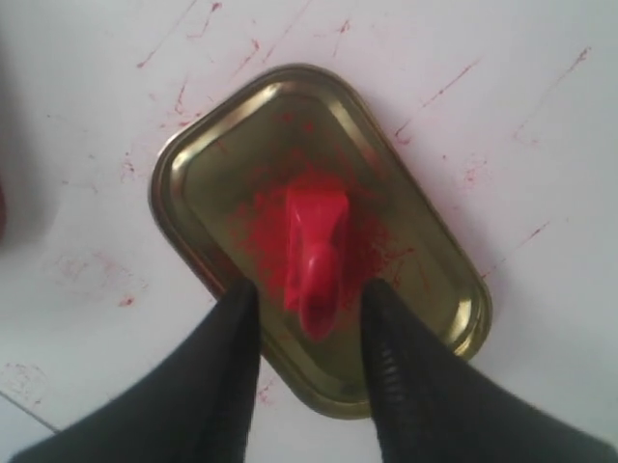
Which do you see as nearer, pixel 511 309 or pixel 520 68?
pixel 520 68

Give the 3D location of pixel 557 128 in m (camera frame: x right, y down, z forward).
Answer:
(0.091, -0.030, 0.176)

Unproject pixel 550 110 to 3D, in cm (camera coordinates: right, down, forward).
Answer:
(8.8, -3.7, 17.4)

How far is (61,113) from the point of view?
170mm

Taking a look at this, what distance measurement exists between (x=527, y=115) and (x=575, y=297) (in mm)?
76

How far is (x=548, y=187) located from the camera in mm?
181

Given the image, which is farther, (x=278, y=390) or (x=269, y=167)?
(x=278, y=390)

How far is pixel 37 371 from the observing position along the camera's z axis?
0.19 m

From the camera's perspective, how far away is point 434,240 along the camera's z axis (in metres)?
0.18

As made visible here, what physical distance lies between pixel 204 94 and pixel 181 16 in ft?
0.09

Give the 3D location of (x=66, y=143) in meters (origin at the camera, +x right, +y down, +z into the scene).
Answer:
(-0.087, -0.024, 0.172)

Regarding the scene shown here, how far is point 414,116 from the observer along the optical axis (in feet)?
0.57

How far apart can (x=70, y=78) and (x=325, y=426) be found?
0.17 metres

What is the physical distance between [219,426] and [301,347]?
116 mm

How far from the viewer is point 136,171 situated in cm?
17.5

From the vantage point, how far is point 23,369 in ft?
0.63

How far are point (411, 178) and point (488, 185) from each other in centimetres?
3.0

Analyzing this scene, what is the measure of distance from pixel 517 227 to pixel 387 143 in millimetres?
61

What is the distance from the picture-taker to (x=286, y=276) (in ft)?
0.60

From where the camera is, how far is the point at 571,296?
191 mm
